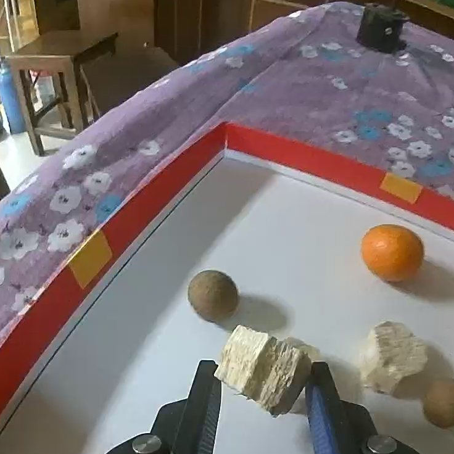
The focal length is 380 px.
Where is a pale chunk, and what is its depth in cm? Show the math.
Position in the image: (264, 367)
Edges: (223, 347), (303, 387)
Apparent span = √((303 − 223)² + (387 − 347)²) = 89 px
True span ≈ 2.6 cm
Depth = focal length × true span / apparent span = 380 × 2.6 / 89 = 11.1 cm
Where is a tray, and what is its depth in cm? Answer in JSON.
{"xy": [142, 202], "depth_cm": 18.9}
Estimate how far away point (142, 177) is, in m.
0.237
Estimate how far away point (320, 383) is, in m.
0.107
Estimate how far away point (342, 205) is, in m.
0.234
